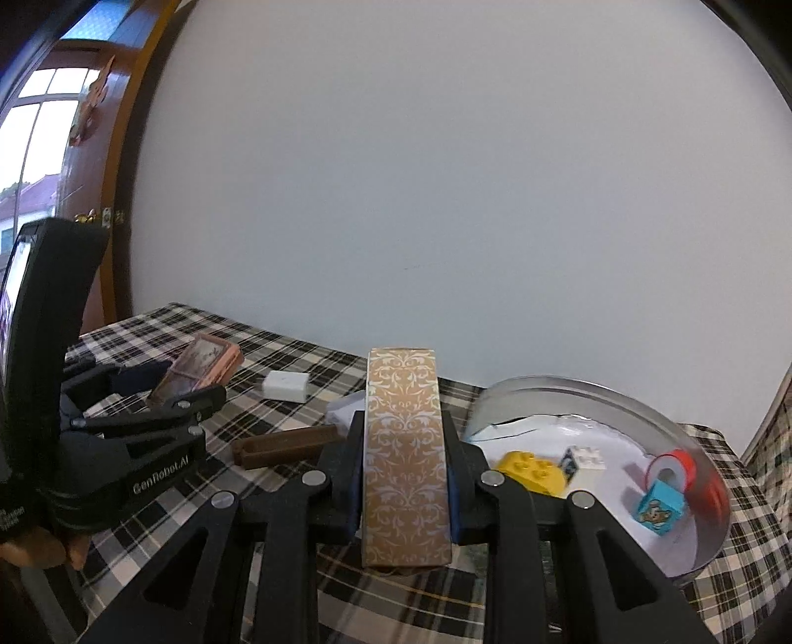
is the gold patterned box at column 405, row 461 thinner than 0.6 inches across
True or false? False.
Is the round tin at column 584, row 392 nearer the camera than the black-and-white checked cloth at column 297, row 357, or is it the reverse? The round tin is closer to the camera.
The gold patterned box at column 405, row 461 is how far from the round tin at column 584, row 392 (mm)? The distance is about 304 millimeters.
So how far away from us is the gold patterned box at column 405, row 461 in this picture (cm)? Approximately 8.8 centimeters.
